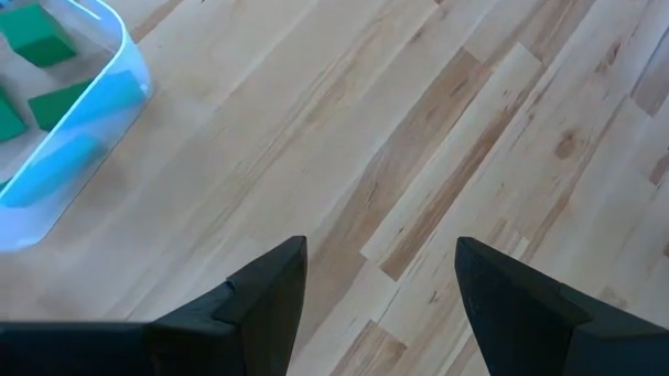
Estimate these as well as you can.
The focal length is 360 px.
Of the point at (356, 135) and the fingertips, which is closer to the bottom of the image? The fingertips are nearer the bottom of the image than the point at (356, 135).
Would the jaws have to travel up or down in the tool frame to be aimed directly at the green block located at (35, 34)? For pointing at the green block located at (35, 34), the required vertical shift in the gripper frame is up.
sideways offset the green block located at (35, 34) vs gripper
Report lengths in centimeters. For the green block located at (35, 34): 25.1 centimeters to the left.
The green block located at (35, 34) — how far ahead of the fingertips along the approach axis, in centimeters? The green block located at (35, 34): 19.4 centimeters.
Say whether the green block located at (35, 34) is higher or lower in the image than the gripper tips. The green block located at (35, 34) is higher in the image.
